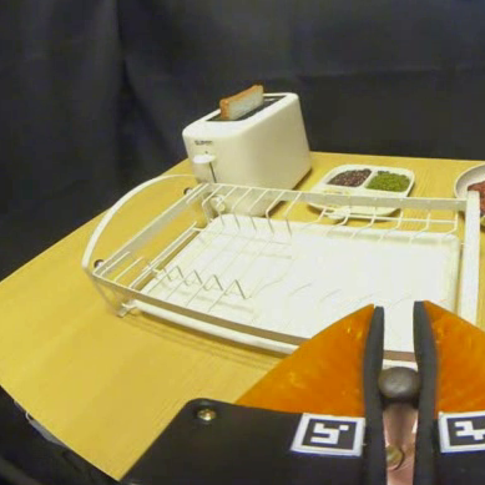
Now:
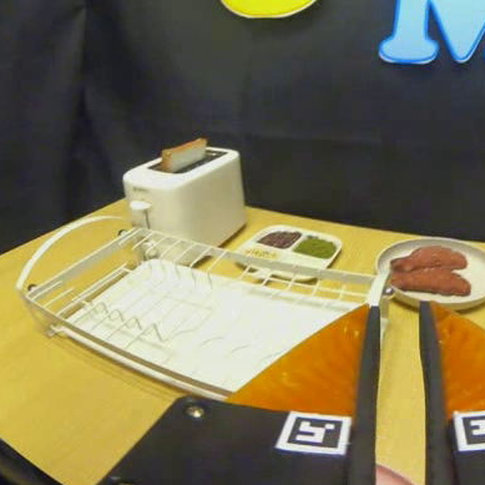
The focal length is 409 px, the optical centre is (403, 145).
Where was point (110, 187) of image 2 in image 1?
[166, 155]
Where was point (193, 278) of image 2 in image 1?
[269, 228]
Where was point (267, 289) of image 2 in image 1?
[347, 229]
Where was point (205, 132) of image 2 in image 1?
[258, 80]
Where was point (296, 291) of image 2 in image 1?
[378, 226]
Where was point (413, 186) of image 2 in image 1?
[481, 113]
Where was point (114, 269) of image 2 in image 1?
[184, 231]
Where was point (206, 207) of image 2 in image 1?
[272, 152]
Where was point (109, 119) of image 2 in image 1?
[154, 87]
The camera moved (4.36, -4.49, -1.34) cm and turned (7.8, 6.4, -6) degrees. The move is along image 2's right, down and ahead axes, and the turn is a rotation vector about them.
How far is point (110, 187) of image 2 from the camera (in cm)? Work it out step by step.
Match in image 1: (166, 155)
Lens distortion: too large to triangulate
Depth by eye ≈ 85.9 cm
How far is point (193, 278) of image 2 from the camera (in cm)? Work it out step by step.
Match in image 1: (269, 228)
Lens distortion: too large to triangulate
Depth by eye ≈ 51.7 cm
